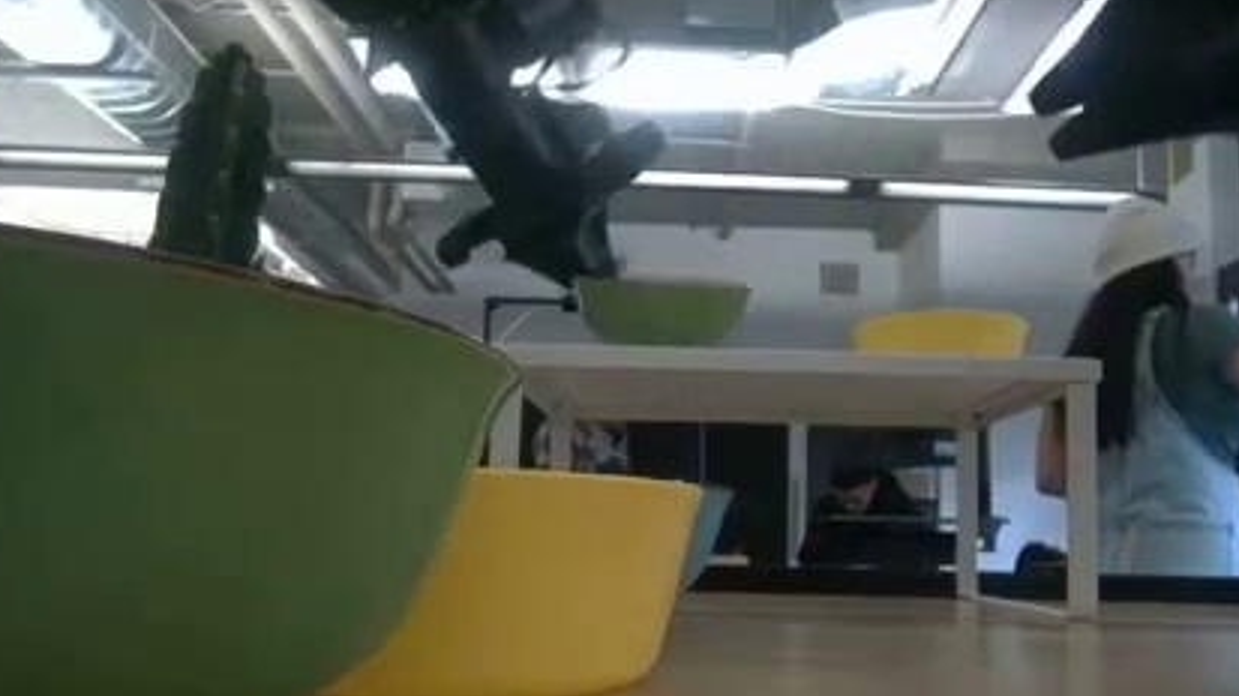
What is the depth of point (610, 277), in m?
0.670
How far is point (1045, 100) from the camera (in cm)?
36.6
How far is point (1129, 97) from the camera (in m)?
0.401
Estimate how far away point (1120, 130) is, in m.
0.400
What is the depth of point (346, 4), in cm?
58.1
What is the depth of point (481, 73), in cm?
59.0
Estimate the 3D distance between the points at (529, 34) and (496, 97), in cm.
5.1
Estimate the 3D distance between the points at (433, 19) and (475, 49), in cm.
2.8
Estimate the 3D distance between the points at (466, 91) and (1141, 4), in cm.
38.5
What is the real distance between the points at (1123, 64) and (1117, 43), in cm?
0.8
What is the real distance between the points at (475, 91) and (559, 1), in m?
0.090
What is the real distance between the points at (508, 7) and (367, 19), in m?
0.085
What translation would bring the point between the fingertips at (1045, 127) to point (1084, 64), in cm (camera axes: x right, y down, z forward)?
0.0, -1.1, -3.7
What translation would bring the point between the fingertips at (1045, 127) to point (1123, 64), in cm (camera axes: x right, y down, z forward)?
1.0, -0.8, -4.6
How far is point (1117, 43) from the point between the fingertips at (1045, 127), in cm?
4.8
